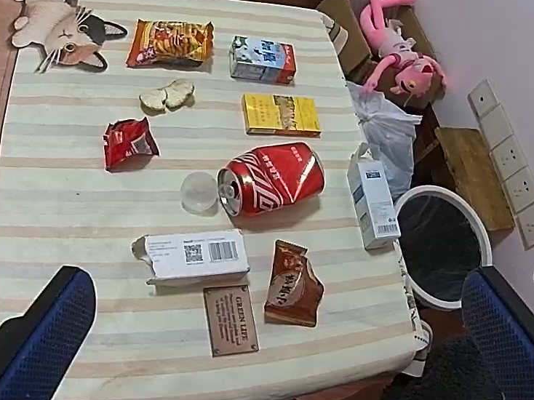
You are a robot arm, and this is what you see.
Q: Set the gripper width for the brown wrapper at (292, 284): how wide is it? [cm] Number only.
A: 5.7
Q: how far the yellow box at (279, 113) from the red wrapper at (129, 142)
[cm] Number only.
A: 20.2
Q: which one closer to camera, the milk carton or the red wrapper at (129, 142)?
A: red wrapper
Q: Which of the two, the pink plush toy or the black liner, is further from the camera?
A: pink plush toy
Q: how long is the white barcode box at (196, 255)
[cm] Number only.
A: 10.1
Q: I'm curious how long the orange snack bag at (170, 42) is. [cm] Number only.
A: 11.1
